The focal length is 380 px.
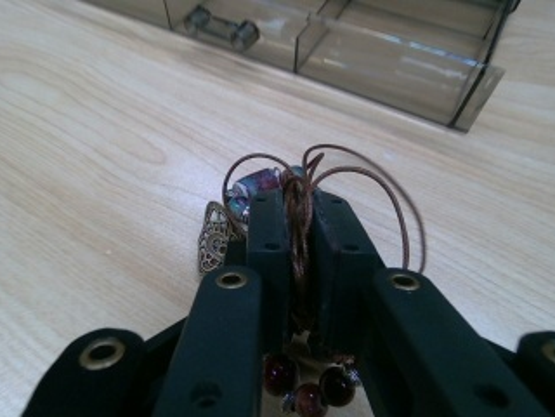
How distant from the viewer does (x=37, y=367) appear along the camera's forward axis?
0.10 m

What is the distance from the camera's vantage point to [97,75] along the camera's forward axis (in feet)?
0.57

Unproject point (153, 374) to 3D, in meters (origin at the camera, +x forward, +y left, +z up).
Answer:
(0.061, 0.020, -0.027)

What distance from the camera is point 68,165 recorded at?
144 millimetres

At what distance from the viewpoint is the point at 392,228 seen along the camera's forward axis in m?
0.13

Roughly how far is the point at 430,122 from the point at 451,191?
3.6cm

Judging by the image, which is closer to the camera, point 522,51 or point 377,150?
point 377,150

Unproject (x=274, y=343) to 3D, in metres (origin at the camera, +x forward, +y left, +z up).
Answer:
(0.080, 0.001, -0.028)

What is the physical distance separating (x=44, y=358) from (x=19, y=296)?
0.02 m

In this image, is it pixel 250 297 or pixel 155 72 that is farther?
pixel 155 72

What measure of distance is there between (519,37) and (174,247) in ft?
0.66

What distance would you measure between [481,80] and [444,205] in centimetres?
4.6

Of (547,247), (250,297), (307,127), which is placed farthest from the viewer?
(307,127)

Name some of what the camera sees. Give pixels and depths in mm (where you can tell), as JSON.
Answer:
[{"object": "open drawer", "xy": [382, 52], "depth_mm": 145}, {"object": "brown cord bracelet", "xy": [297, 178]}]

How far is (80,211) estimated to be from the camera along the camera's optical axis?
0.13 metres

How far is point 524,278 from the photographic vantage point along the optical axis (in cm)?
12.3

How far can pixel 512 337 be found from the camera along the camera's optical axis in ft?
0.37

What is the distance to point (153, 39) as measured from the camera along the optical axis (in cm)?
18.9
